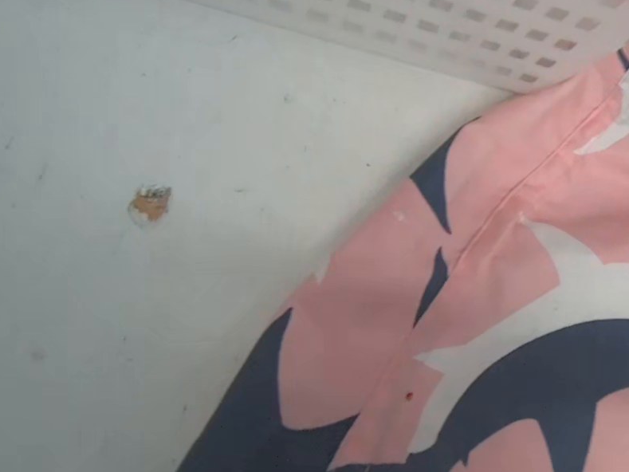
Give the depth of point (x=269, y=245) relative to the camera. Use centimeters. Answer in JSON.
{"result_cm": 18}
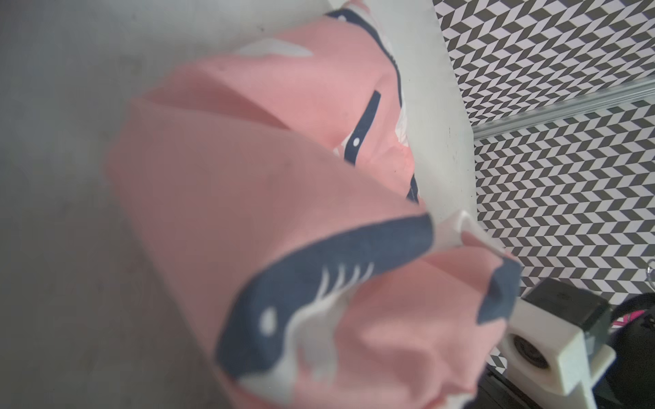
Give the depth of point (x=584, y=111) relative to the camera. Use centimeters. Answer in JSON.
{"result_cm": 57}
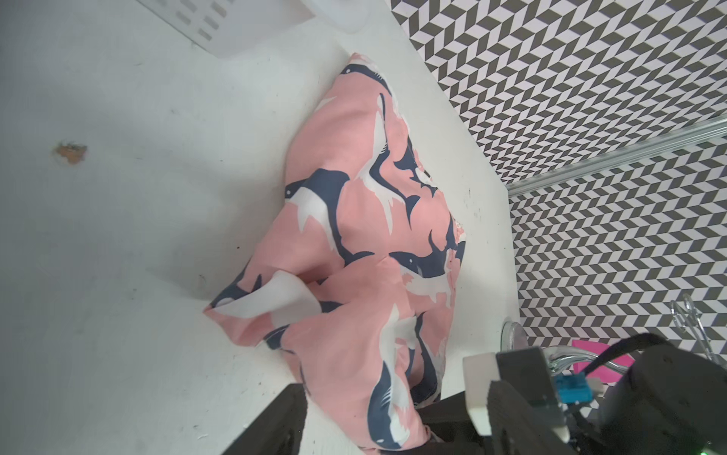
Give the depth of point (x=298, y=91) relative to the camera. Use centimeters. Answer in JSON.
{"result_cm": 23}
